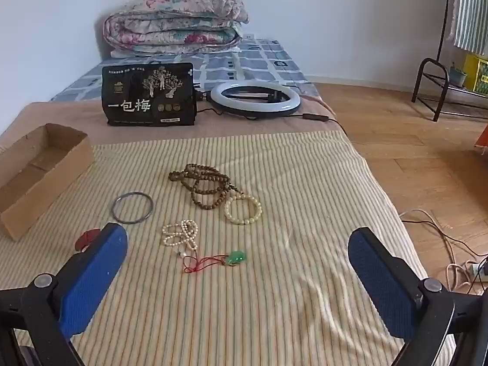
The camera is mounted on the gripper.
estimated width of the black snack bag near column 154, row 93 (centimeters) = 15
